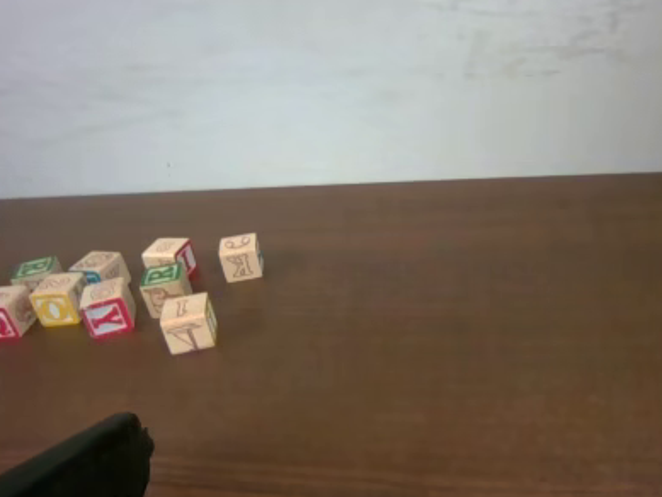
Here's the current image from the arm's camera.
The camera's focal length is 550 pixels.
estimated depth of the spot at pixel x=412, y=5	531 millimeters
sensor-to-spot at pixel x=239, y=339 distance	417 millimeters
camera range to the spot at pixel x=145, y=39	610 millimeters
camera distance the spot at pixel x=475, y=234 minus the spot at pixel x=290, y=472	196 millimeters
the spot at pixel x=87, y=458 distance from lens	84 millimeters
the spot at pixel x=34, y=479 depth estimate	75 millimeters
the spot at pixel x=290, y=472 ↔ the spot at pixel x=87, y=458 distance	239 millimeters
